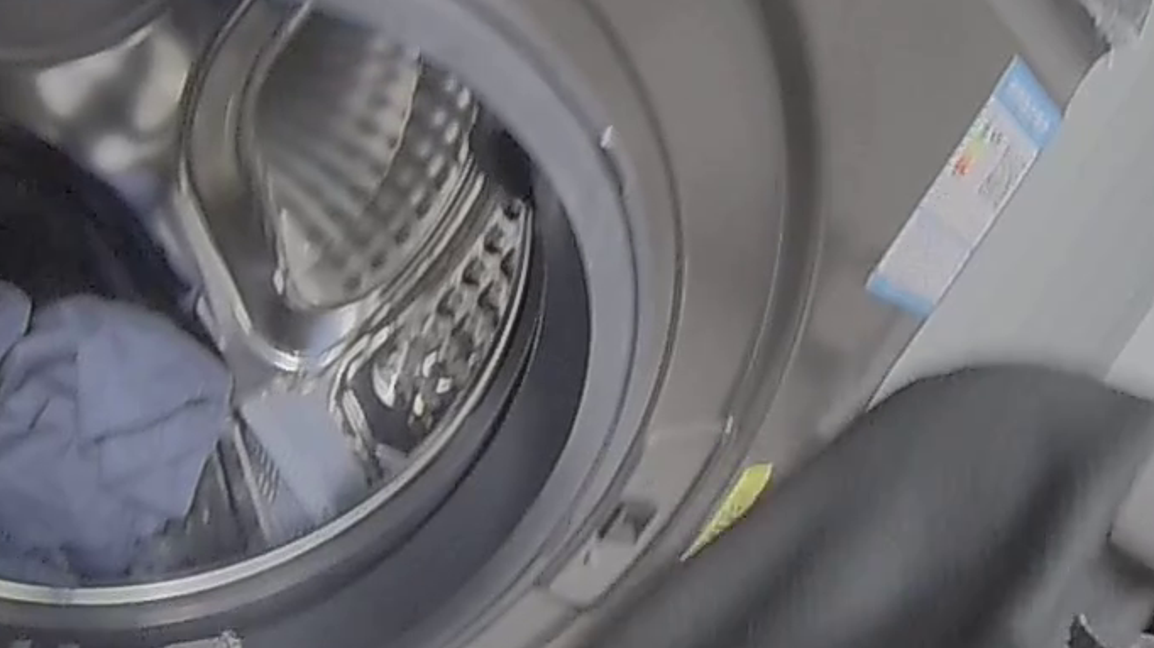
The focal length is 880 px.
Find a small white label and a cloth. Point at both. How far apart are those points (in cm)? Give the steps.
Small white label: pixel (1016, 120), depth: about 35.9 cm
Cloth: pixel (12, 437), depth: about 36.7 cm
Offset across the image: about 49.1 cm
Depth offset = 36.7 - 35.9 = 0.8 cm
Distance = sqrt(offset across the image^2 + depth offset^2) = sqrt(49.1^2 + 0.8^2) = 49.1 cm
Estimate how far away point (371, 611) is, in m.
0.337
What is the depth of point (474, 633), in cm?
33.8
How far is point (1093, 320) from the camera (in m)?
2.073
